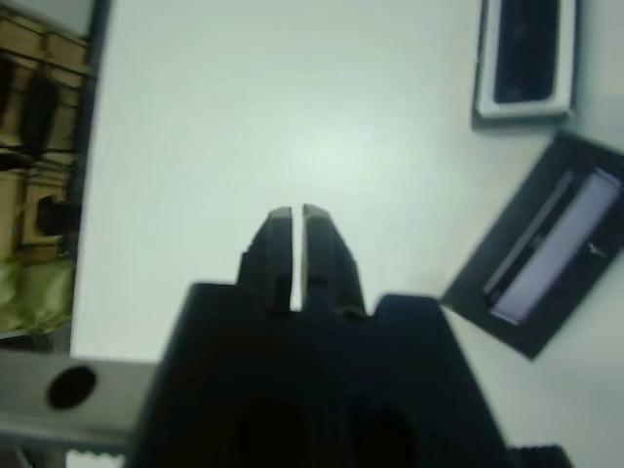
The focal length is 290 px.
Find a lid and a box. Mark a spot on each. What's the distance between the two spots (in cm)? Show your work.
Lid: at (546, 253), depth ≈ 14.6 cm
Box: at (524, 106), depth ≈ 15.4 cm
Offset in the image plane ≈ 7.9 cm
Depth offset = 15.4 - 14.6 = 0.8 cm
Total distance = √(offset in the image plane² + depth offset²) = √(7.9² + 0.8²) = 7.9 cm
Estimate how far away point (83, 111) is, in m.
1.977
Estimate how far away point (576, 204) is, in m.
0.140
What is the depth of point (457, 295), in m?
0.168
